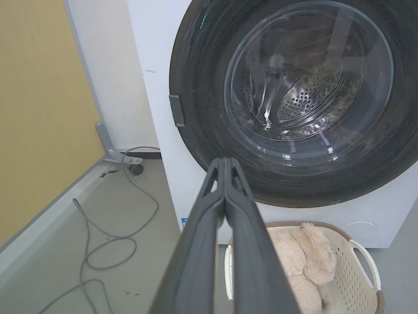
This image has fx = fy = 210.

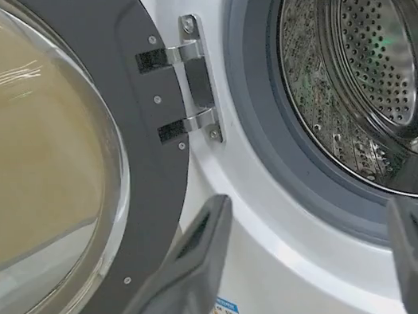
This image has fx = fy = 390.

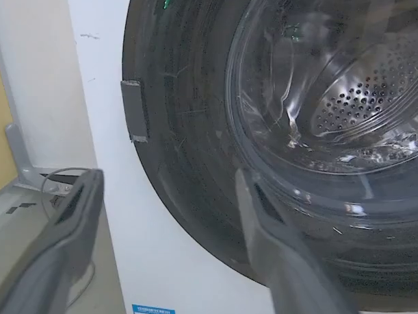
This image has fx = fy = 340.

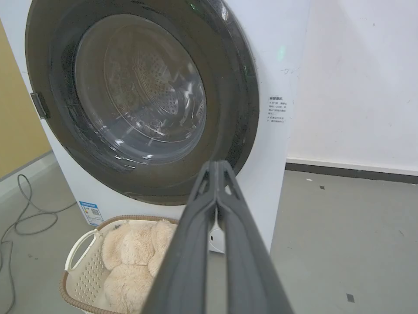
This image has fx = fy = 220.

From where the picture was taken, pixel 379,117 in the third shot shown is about 380 mm away.
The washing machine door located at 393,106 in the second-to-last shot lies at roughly 373 mm from the camera.
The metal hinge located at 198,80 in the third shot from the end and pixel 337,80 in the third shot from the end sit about 362 mm from each other.
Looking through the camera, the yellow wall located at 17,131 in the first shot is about 723 mm away.
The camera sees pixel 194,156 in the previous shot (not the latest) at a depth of 350 mm.
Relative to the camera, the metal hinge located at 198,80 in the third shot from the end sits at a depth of 438 mm.
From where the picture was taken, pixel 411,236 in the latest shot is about 664 mm away.
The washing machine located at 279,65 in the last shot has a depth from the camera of 332 mm.
